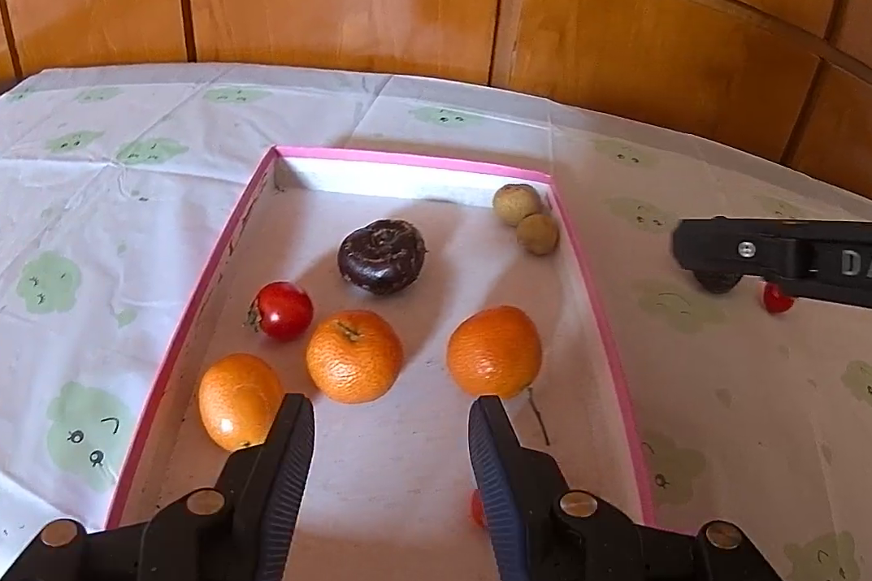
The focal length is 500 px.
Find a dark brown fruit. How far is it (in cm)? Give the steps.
Location: (381, 256)
Edges: (342, 276), (423, 240)
Apparent span = sqrt((423 - 342)^2 + (276 - 240)^2) = 89 px
Physical span: about 4.4 cm
Depth = focal length * physical span / apparent span = 500 * 4.4 / 89 = 24.7 cm
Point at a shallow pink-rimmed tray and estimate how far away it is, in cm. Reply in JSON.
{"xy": [603, 326], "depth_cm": 21.8}
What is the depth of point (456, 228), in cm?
30.4
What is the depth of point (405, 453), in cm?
19.4
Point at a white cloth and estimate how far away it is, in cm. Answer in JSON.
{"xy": [11, 278], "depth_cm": 25.9}
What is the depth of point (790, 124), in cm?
43.3
